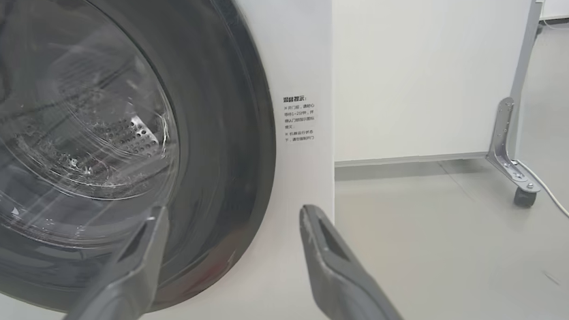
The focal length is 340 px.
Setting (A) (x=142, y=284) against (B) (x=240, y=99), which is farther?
(B) (x=240, y=99)

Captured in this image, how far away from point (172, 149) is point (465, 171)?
1.100 m

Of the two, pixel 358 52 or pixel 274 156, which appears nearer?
pixel 274 156

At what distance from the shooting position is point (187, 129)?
35.0 centimetres

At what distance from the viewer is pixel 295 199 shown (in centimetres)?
40.4

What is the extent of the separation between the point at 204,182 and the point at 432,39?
0.805 m

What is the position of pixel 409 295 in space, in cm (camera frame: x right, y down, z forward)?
(26.8, 29.1, 71.4)

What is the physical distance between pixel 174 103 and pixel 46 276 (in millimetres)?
296

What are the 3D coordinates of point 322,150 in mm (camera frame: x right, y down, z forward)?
(41, -10, 381)

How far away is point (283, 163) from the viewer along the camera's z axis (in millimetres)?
381

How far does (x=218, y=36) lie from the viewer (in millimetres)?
303

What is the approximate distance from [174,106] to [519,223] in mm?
941

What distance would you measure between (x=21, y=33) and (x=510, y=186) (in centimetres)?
122.8

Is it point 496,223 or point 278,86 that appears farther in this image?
point 496,223

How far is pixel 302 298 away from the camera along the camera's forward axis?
48.1cm

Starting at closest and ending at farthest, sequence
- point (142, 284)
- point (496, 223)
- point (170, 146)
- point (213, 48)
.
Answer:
point (142, 284)
point (213, 48)
point (170, 146)
point (496, 223)

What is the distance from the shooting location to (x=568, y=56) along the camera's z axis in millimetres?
2400

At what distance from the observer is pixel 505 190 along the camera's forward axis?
3.476ft

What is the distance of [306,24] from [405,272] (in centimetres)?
64.9

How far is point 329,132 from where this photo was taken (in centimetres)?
37.2

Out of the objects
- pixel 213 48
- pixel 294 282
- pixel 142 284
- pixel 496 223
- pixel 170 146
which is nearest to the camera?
pixel 142 284

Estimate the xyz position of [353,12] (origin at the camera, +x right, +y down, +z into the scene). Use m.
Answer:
(0.165, -0.359, 0.903)

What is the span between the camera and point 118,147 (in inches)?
15.82
